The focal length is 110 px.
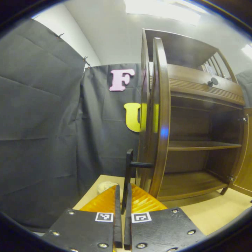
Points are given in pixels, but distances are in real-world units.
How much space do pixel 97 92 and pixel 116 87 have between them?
0.421 ft

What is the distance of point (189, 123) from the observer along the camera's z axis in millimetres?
404

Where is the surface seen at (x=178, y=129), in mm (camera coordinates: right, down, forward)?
(207, 13, 405)

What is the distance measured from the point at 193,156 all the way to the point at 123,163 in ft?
1.308

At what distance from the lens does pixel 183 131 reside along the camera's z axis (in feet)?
1.326

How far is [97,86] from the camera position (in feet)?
2.246

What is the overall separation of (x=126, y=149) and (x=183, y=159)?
337 millimetres

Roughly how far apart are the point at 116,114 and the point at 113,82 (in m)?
0.251

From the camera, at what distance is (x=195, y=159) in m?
0.396

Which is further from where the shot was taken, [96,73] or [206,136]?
[96,73]

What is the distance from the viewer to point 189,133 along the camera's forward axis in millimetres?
403

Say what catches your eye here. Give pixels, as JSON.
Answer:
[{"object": "cabinet", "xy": [197, 91]}]

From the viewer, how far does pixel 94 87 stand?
0.683 m

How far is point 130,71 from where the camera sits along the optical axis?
0.686 metres

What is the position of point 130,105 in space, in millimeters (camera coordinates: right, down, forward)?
(29, -139, 658)

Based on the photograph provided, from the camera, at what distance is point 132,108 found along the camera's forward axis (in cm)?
65.6
